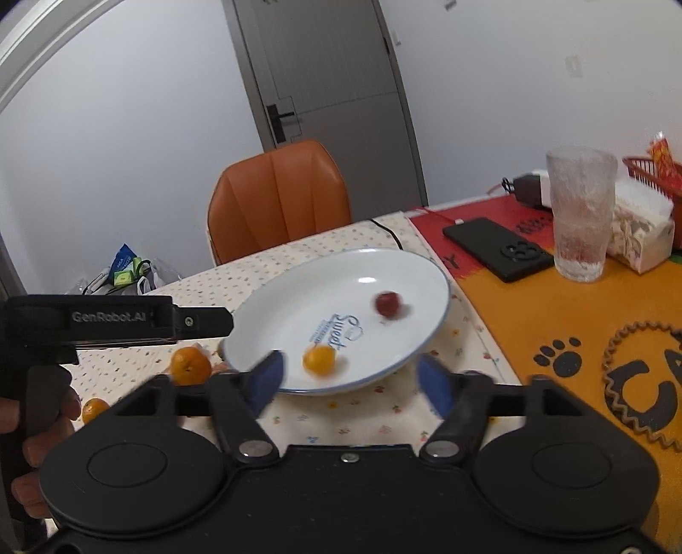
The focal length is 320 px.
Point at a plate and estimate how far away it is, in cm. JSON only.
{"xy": [320, 301], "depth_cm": 35.0}
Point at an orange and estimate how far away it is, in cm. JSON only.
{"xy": [190, 368], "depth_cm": 26.1}
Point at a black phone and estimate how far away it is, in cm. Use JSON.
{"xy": [503, 251], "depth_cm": 34.1}
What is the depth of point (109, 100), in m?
1.374
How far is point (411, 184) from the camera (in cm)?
193.8
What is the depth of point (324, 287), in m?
0.358
